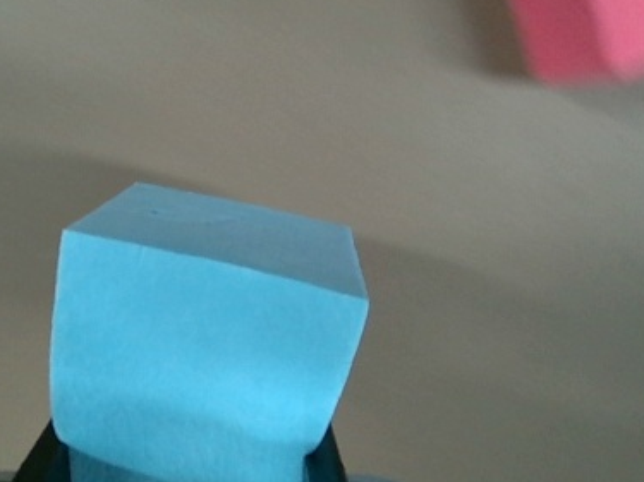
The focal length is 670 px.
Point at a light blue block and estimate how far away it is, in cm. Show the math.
Location: (210, 318)
Edge pixels: (52, 329), (337, 400)
Span in the image = √((337 - 52)² + (400 - 329)²) = 294 px
True span ≈ 5.6 cm
Depth = focal length × true span / span in the image = 670 × 5.6 / 294 = 12.8 cm
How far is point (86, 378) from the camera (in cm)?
12.9
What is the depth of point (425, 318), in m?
0.276
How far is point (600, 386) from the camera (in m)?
0.277
